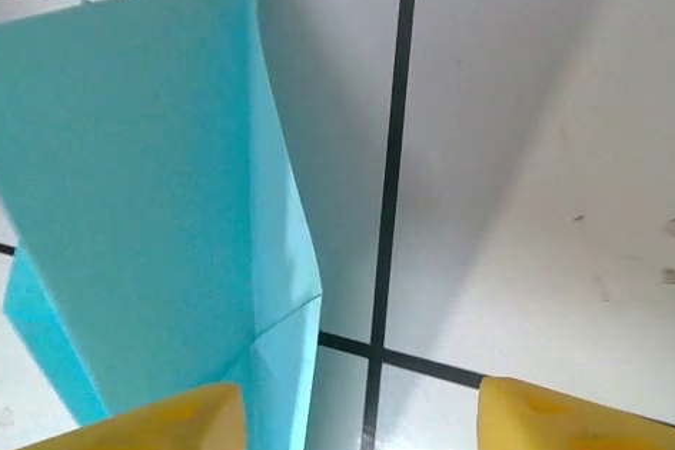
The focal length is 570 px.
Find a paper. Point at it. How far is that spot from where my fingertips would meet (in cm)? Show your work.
Where the fingertips would meet: at (358, 411), depth: about 9.3 cm
Paper: at (119, 117), depth: about 13.1 cm
Forward = object depth - fingertip depth = 13.1 - 9.3 = 3.8 cm
Right of the fingertips: about -5.5 cm
Down from the fingertips: about -5.4 cm
Distance = sqrt(forward^2 + right^2 + down^2) = sqrt(3.8^2 + (-5.5)^2 + (-5.4)^2) = 8.6 cm
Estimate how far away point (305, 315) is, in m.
0.140
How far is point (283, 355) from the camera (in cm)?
14.7
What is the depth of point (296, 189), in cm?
14.8
